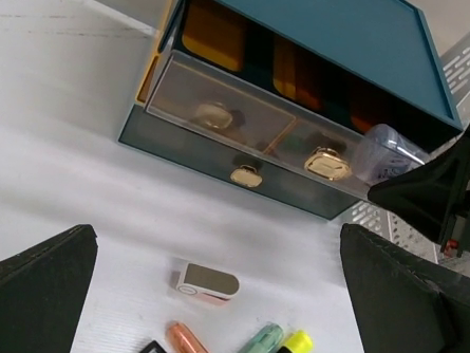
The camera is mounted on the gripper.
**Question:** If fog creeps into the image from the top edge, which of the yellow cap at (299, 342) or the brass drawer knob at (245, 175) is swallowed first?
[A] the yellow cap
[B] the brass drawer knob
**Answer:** B

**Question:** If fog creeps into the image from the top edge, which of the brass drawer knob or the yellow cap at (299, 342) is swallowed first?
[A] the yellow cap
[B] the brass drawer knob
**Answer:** B

